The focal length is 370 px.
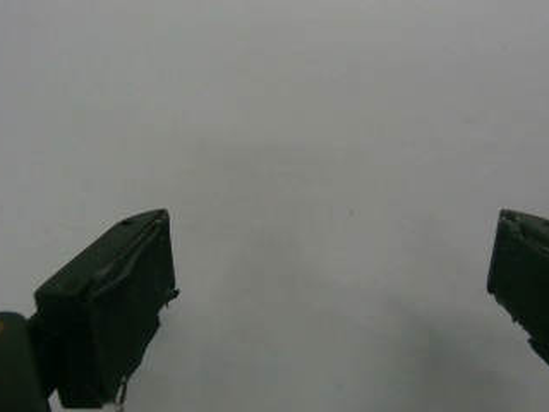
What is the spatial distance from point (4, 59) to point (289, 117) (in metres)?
0.148

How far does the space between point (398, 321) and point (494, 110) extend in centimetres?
11.9

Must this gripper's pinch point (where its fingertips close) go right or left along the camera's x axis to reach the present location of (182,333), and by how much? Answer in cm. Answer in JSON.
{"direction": "left", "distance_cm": 4.4}

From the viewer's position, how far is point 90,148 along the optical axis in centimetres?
15.9

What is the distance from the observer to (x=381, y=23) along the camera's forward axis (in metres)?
0.211

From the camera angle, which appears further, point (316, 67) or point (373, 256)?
point (316, 67)

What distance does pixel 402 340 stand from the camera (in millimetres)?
115

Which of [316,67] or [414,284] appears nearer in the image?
[414,284]

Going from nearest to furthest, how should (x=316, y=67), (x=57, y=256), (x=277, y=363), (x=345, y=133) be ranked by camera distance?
(x=277, y=363), (x=57, y=256), (x=345, y=133), (x=316, y=67)

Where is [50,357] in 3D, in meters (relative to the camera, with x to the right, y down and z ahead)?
(-0.037, 0.025, 0.064)

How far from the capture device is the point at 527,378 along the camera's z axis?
109 millimetres

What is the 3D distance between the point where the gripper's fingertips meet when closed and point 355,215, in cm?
3.3

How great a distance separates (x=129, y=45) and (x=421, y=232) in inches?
6.76

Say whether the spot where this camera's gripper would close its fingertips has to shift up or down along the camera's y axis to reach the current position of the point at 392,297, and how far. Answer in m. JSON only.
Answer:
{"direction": "down", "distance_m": 0.022}

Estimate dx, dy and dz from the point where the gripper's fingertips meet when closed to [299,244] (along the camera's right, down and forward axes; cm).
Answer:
(-0.7, 0.5, 2.3)

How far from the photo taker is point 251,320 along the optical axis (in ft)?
0.393

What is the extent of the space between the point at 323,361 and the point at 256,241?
0.153 ft

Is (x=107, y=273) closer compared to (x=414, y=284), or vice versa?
(x=107, y=273)

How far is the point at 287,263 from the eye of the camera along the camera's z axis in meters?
0.130

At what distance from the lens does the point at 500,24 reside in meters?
0.211

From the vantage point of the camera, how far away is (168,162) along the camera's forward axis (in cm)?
15.5

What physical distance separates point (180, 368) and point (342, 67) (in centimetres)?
15.4

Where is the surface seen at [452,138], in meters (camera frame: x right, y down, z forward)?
(0.080, -0.030, 0.162)

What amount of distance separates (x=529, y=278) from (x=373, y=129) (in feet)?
0.339

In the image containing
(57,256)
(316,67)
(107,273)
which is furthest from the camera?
(316,67)

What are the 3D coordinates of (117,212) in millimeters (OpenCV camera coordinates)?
(-59, 2, 143)

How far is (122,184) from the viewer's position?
0.491 feet
